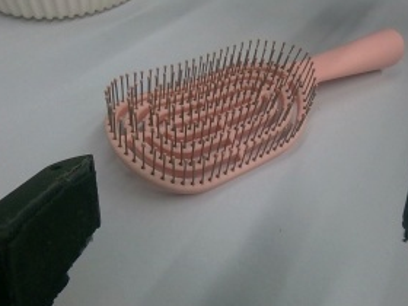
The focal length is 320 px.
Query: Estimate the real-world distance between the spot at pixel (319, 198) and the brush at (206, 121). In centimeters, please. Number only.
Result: 7.5
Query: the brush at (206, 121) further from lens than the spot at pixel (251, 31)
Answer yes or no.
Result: no
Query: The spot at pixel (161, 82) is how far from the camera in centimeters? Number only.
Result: 20.8
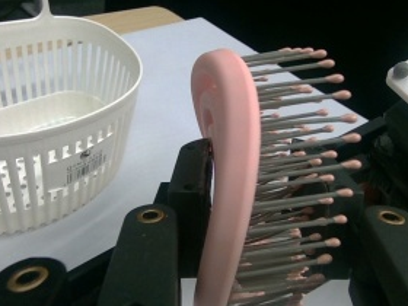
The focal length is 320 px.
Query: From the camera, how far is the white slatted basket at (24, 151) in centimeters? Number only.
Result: 17.2
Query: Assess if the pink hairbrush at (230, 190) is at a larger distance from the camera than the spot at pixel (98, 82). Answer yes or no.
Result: no
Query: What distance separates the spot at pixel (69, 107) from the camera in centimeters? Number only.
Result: 30.3
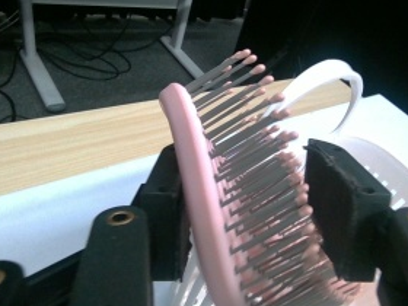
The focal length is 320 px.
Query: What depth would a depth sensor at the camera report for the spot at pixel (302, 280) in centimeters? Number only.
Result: 7.9
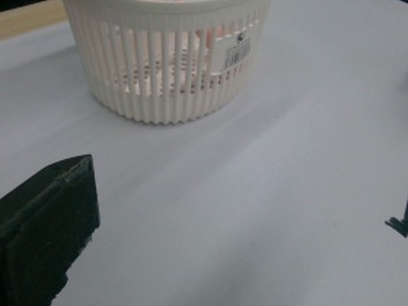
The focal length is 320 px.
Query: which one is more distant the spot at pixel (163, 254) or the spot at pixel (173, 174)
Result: spot at pixel (173, 174)
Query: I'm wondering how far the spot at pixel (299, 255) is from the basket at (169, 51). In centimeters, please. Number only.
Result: 14.9
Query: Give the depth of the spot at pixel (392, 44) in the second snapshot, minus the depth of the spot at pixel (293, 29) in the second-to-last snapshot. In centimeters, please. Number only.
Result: -43.1
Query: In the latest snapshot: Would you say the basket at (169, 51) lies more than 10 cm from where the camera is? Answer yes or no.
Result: yes
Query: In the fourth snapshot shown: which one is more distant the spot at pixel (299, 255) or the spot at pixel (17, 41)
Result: spot at pixel (17, 41)
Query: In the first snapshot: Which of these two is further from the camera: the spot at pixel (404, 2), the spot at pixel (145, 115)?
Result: spot at pixel (404, 2)
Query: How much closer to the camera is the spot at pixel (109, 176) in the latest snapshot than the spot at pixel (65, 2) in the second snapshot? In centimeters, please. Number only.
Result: 166.7
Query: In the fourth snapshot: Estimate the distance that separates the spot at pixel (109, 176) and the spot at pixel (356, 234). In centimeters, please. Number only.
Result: 16.8
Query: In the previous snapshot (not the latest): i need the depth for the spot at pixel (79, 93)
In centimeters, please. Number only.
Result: 135.7
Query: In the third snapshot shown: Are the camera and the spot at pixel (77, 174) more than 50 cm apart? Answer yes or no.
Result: no
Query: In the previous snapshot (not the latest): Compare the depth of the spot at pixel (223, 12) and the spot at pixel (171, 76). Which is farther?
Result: spot at pixel (223, 12)
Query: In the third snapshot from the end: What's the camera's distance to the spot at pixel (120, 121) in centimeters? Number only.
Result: 22.1
